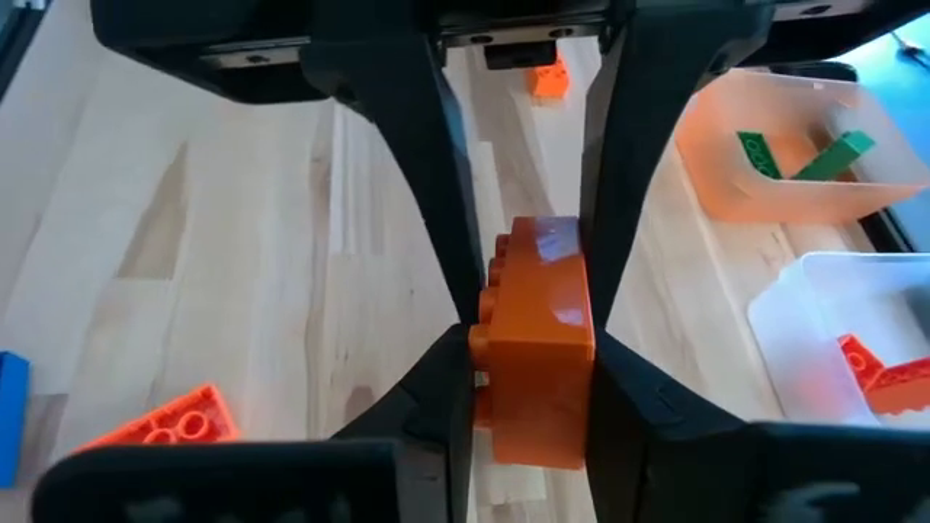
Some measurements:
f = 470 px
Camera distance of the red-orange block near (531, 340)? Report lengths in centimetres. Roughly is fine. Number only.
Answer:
8
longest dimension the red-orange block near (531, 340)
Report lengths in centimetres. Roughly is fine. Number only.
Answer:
6
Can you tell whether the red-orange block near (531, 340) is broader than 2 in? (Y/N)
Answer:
N.
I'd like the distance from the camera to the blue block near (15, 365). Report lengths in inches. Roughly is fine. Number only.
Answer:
10
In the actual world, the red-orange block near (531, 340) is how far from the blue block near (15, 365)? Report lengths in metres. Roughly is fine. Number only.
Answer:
0.30
